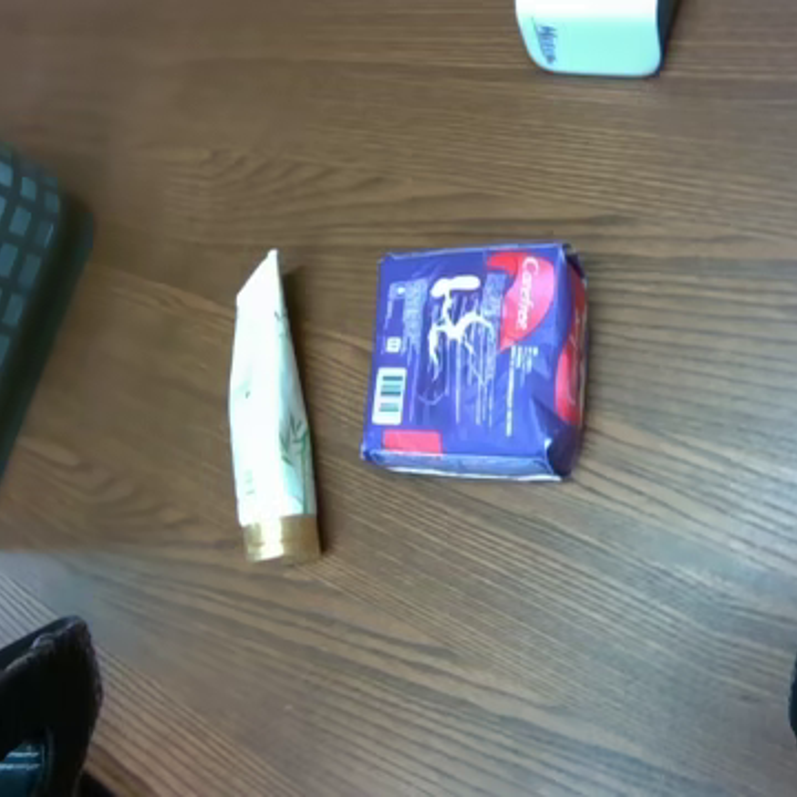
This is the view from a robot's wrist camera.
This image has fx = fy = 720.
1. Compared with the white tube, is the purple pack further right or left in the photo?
right
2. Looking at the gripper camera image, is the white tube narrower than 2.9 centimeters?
no
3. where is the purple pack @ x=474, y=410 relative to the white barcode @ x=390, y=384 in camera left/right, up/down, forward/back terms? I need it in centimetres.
4.8 right, then 1.5 down, then 3.0 back
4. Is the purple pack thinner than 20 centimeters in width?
yes
